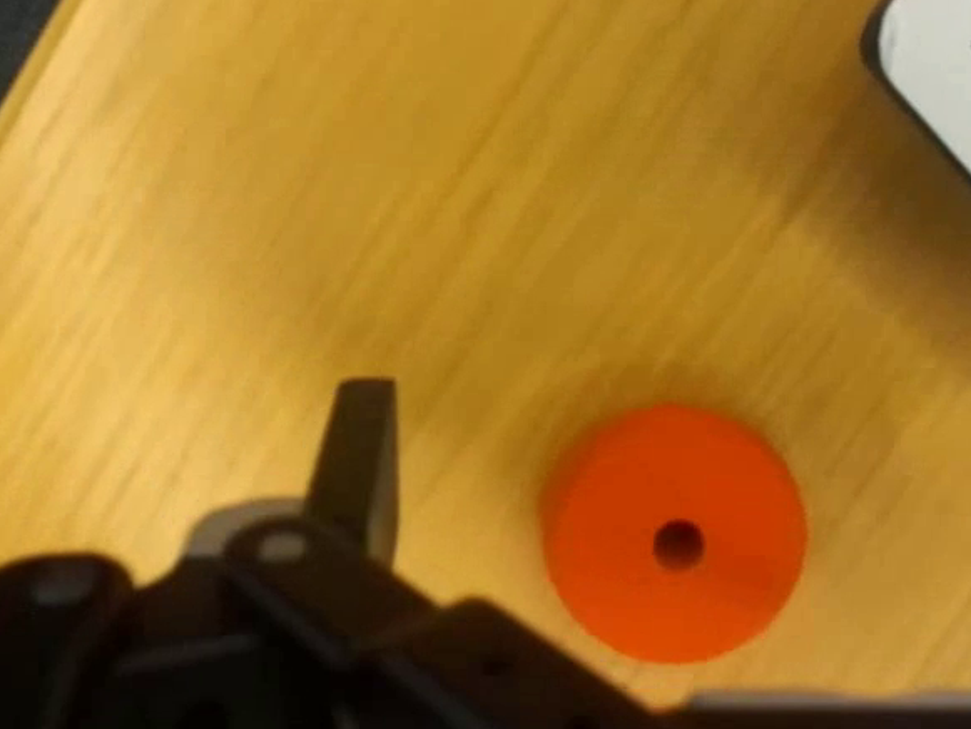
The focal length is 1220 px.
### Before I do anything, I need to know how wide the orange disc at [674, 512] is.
3.6 cm

